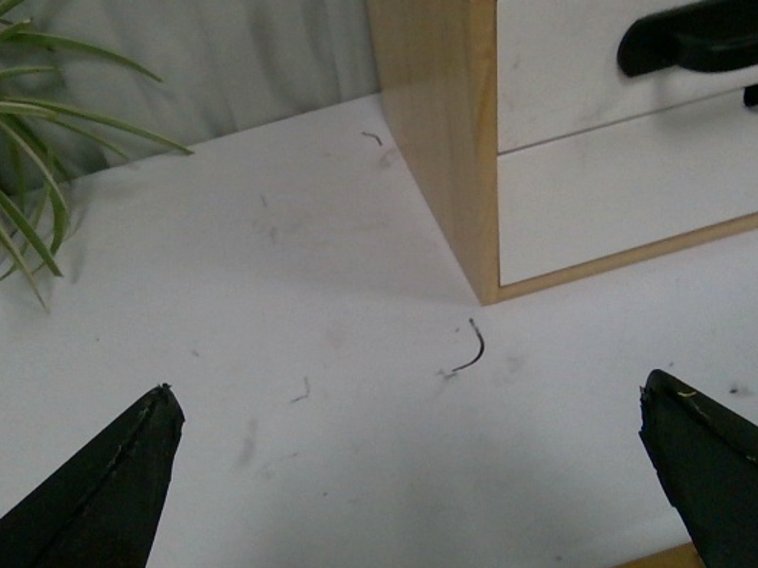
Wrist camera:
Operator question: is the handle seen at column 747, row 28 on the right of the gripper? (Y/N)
Y
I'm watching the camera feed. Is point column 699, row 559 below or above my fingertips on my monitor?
In the shot, point column 699, row 559 is below the fingertips.
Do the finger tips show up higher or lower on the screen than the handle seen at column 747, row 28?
The finger tips are lower in the picture.
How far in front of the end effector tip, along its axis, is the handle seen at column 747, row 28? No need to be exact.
0.19 metres.
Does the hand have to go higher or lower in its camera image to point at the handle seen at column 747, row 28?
Up, in the image.
